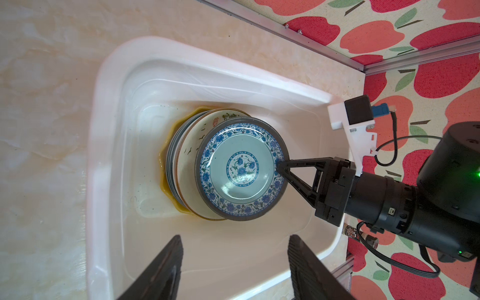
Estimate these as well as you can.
How far forward of the tool tip is the blue patterned plate at column 241, row 168, along the tool axis?
1. 7.9 cm
2. 14.3 cm
3. 47.3 cm
4. 26.1 cm
2
left/right distance from the fingertips to the blue patterned plate at column 241, row 168
0.6 cm right
